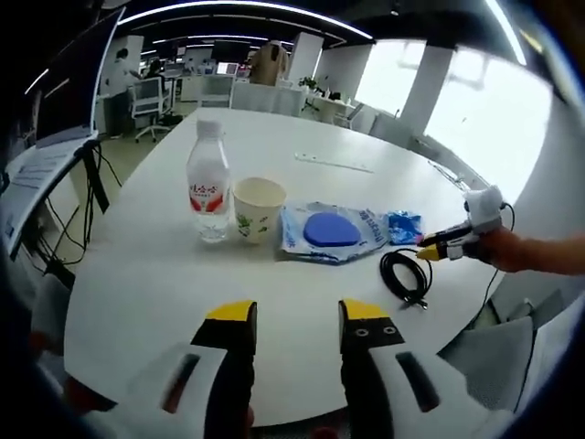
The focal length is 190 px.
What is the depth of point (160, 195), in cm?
31.0
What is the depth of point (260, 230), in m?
0.27
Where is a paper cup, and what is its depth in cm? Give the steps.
Position in the image: (259, 197)
Edge pixels: (245, 239), (264, 178)
Size in pixels = √((264 - 245)² + (239 - 178)²) = 64 px
Physical size ≈ 9.3 cm
Depth = focal length × physical size / size in pixels = 190 × 9.3 / 64 = 27.6 cm
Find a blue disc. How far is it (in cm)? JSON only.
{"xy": [325, 229], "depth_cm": 33.7}
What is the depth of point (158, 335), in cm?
14.7
